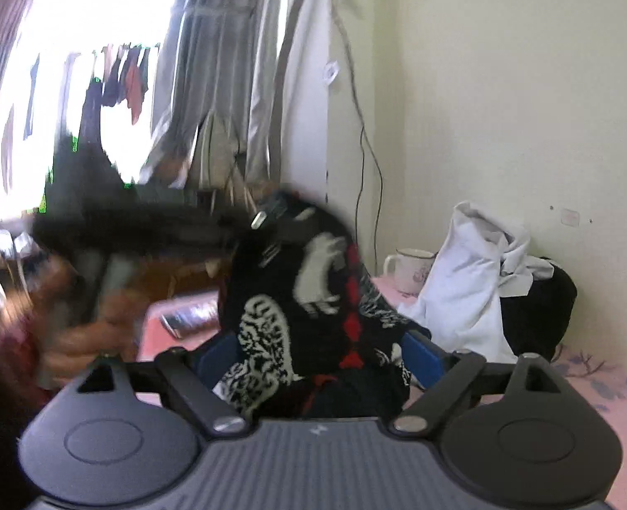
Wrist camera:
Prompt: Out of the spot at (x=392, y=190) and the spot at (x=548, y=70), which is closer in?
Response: The spot at (x=548, y=70).

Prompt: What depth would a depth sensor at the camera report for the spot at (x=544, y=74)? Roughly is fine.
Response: 0.34 meters.

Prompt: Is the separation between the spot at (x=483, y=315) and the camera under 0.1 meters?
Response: Nope.

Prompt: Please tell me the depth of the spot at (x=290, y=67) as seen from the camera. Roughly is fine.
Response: 1.00 meters.

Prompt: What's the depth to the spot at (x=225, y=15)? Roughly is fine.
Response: 1.62 meters.

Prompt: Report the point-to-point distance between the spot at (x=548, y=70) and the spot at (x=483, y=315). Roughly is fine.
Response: 0.43 meters.

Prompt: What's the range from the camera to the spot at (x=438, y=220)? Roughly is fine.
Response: 0.65 meters.

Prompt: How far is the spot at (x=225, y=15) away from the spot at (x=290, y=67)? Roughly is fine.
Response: 1.28 meters.

